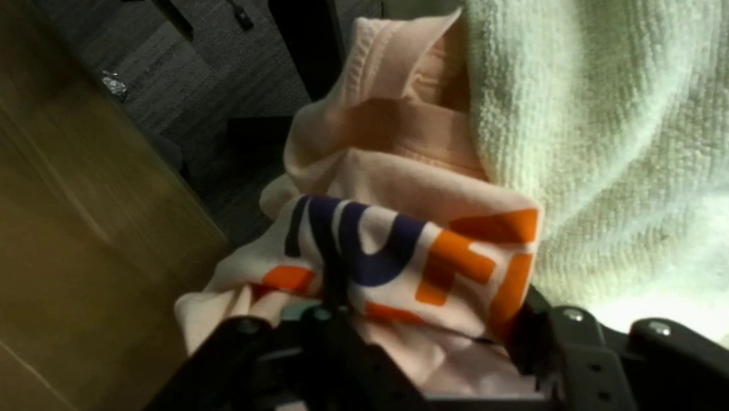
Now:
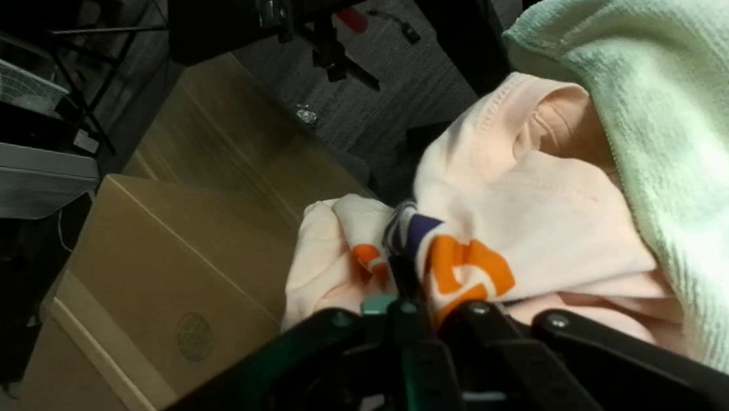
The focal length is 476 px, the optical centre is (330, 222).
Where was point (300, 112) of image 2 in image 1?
[106, 80]
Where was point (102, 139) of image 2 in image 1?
out of view
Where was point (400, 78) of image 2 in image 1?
[227, 64]
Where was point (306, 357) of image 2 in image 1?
on the gripper
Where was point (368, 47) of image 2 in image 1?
[195, 23]
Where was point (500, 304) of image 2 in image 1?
moved
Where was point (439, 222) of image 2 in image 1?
moved
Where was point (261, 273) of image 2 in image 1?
out of view
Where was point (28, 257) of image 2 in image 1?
out of view
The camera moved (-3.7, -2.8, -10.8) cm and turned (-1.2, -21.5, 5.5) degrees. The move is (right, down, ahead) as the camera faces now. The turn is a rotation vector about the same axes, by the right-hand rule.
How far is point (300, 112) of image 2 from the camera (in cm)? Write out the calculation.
Same point in image 1: (106, 80)
Lens distortion: small
Corrected for the turn = (106, 80) rotated by (1.2, 21.5, -5.5) degrees = (287, 96)
Shift in y = 96 - 112 = -16 px
Pixels from centre = 96 - 222 = -126 px
Depth = (focal length · move down - pixels from centre · move ahead) / shift = (476 · (-2.8) - (-126) · (-10.8)) / (-16) = (-1332.8 - 1360.8) / (-16) = -2693.6 / (-16) = 168.3 cm
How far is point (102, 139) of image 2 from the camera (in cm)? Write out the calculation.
Same point in image 1: out of view, so can't triangulate
Depth by eye ≈ 224.2 cm
